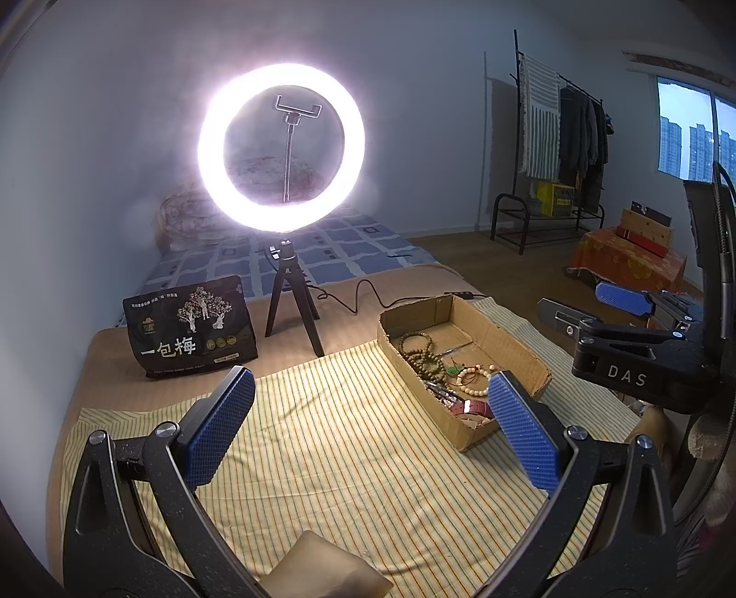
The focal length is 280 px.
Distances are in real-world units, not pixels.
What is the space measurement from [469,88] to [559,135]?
79.0cm

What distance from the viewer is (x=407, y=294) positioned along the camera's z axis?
66.5 centimetres

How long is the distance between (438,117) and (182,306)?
6.390 feet

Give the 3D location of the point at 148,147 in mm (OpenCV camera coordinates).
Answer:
(-960, -624, 834)

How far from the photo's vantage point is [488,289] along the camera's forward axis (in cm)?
135.6

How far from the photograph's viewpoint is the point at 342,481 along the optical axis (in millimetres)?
276

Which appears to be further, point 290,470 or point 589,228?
point 589,228

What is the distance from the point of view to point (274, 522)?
0.722 feet

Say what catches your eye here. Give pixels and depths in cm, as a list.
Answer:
- box (513, 344): 40.5 cm

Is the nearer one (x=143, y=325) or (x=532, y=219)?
(x=143, y=325)

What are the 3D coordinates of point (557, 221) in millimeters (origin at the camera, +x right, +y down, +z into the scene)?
(1885, -692, 2318)

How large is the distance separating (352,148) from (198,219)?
897 millimetres

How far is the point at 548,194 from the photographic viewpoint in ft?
5.899

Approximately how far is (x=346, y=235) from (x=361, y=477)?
0.946 metres

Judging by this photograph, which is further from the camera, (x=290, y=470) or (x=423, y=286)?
(x=423, y=286)

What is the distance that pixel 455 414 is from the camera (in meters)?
0.304

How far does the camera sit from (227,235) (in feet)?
3.563

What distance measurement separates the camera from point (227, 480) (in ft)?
0.847
